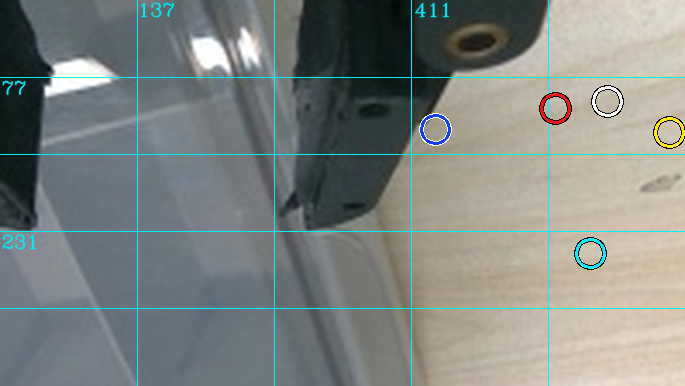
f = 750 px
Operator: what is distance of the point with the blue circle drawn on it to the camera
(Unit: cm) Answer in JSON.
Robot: {"value_cm": 19.9}
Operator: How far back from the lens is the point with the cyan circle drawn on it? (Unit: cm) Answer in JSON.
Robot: {"value_cm": 20.9}
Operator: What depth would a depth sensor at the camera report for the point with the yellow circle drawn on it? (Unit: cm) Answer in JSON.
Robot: {"value_cm": 19.3}
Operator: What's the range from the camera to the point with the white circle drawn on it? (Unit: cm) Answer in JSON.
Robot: {"value_cm": 19.1}
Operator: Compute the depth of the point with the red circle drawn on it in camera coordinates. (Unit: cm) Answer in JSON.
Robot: {"value_cm": 19.3}
